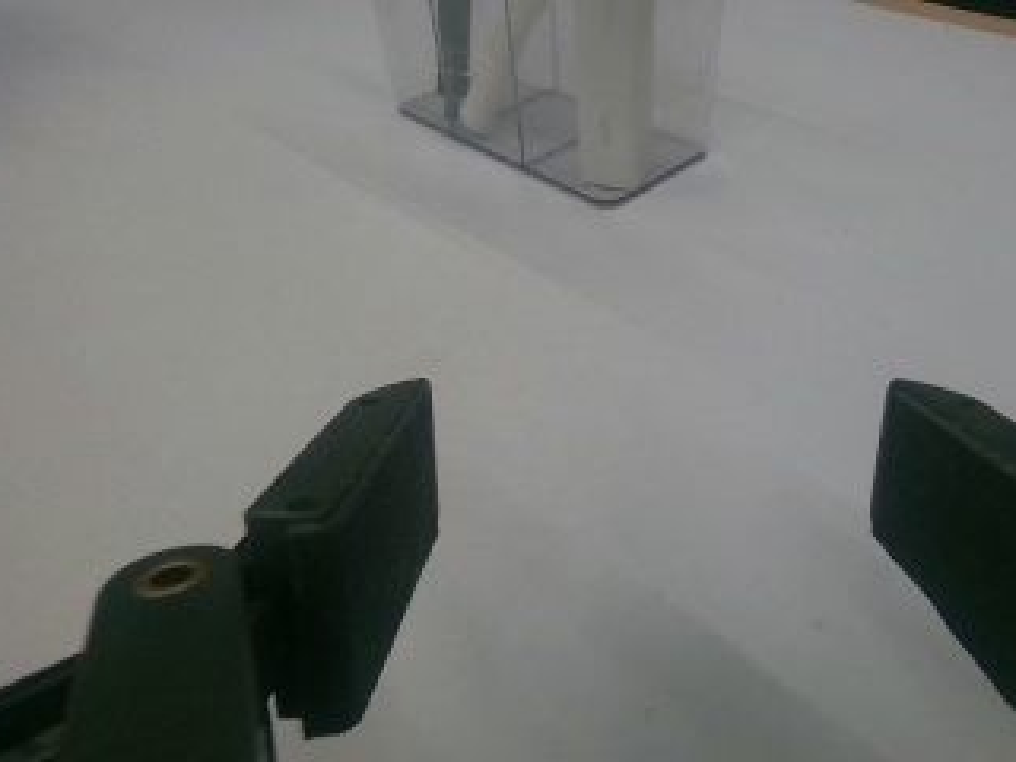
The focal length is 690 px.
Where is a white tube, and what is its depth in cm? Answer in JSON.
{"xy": [608, 96], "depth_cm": 20.8}
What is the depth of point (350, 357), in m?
0.182
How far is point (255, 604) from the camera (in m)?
0.064
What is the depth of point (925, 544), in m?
0.086
